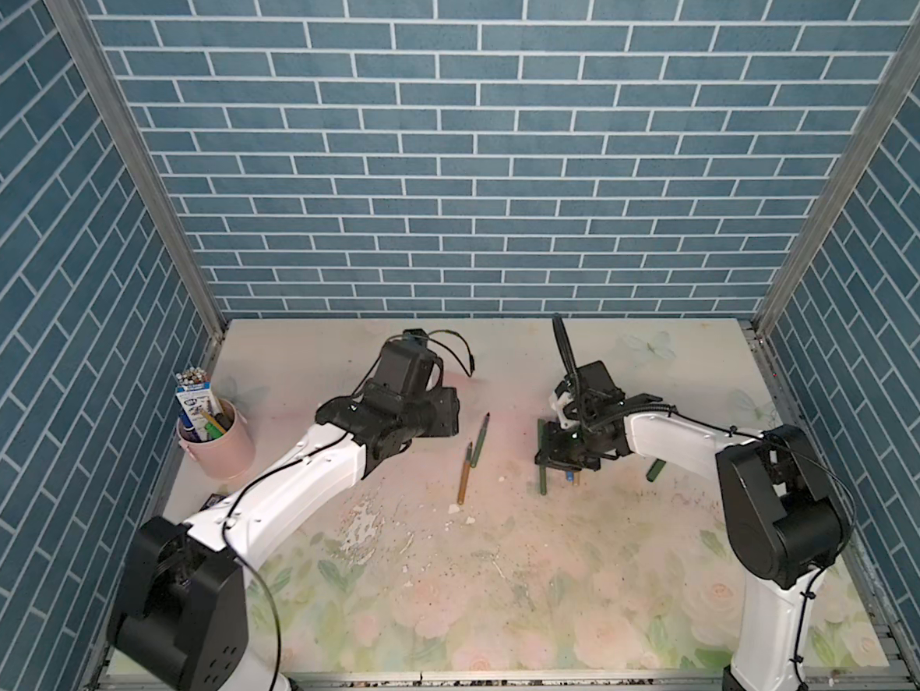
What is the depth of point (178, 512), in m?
0.964
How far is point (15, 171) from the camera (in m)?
0.715
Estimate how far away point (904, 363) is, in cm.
87.3
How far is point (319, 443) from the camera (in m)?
0.568
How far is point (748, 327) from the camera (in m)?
1.272
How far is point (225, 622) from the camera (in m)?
0.442
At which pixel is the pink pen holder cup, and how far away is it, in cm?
(227, 455), 95.1 cm
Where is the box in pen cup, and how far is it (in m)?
(199, 406), 0.891 m
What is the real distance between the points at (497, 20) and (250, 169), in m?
0.482
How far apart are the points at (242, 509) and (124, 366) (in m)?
0.601
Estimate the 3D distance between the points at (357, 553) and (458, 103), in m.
0.732
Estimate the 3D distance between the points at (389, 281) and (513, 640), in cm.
71.9
